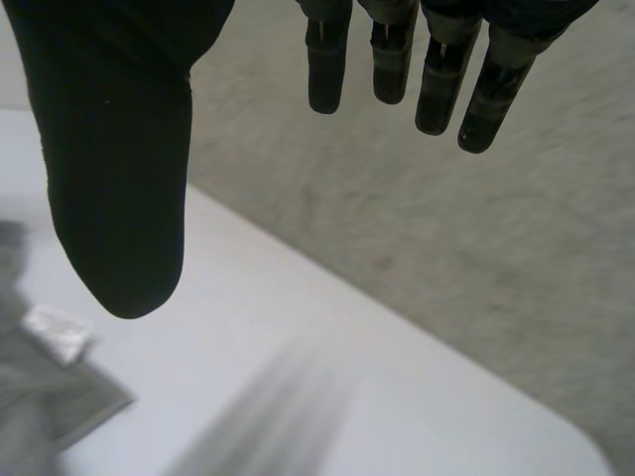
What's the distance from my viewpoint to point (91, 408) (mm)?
About 327 mm
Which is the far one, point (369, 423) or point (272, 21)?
Point (272, 21)
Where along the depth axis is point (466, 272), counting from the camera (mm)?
About 670 mm
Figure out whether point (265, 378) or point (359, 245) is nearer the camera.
Point (265, 378)
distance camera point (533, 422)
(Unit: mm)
About 597 mm
